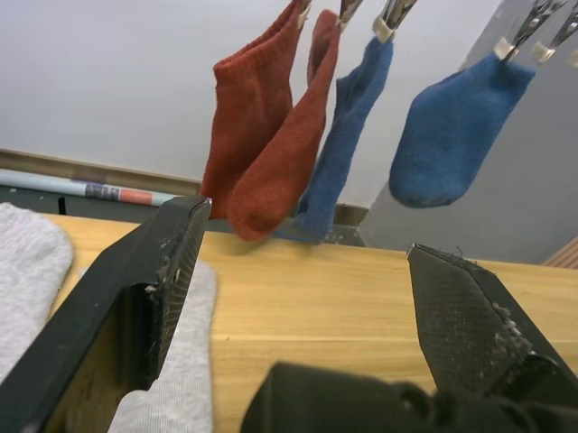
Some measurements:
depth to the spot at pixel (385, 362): 0.241 m.
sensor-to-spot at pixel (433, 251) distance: 0.095 m.
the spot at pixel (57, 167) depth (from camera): 1.018 m.
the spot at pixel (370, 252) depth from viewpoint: 0.317 m.
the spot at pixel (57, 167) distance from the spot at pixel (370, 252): 1.028 m.
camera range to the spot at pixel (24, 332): 0.211 m.
